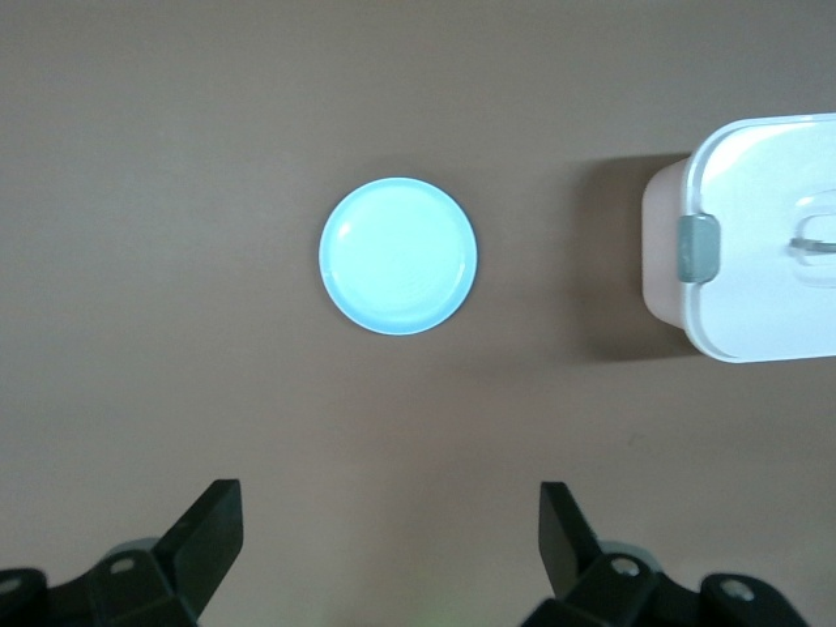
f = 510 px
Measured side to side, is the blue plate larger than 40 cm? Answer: nope
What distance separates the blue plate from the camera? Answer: Looks like 61.1 cm.
